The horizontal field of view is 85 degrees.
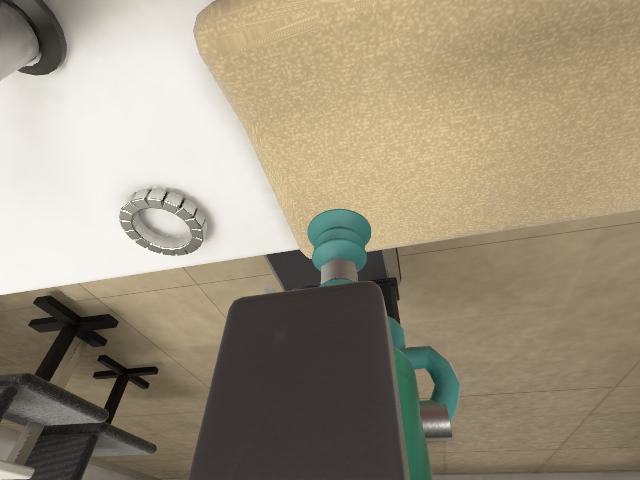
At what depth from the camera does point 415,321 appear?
1942 mm

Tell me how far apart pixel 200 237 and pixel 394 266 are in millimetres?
1020

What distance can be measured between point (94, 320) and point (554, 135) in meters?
2.19

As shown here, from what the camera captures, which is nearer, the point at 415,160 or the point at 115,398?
the point at 415,160

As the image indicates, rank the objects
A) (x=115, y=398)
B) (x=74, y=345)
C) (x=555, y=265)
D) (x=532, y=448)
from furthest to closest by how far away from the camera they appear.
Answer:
(x=532, y=448)
(x=115, y=398)
(x=74, y=345)
(x=555, y=265)

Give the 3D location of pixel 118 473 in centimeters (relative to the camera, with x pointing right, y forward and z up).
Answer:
(-294.7, 506.8, -341.5)

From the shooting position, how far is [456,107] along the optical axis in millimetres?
213

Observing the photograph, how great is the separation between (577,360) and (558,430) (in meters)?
1.60

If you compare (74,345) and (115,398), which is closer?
(74,345)

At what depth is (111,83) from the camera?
243mm

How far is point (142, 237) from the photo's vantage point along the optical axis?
33.6cm

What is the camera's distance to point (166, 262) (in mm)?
385

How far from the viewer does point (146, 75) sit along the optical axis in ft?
0.78

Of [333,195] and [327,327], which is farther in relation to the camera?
[333,195]

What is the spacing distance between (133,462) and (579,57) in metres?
6.34

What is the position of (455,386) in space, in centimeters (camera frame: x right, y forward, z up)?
(3.3, 8.5, -3.6)

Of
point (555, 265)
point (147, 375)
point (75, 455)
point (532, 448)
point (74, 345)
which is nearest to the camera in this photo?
point (555, 265)

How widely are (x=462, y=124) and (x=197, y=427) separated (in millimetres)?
4114

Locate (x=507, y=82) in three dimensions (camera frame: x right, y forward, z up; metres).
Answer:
(0.109, 0.202, 0.092)

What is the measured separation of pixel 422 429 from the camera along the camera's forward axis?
79 mm

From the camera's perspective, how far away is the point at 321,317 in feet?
0.21

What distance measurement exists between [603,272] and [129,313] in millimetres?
2424

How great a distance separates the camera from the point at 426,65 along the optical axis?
0.19m
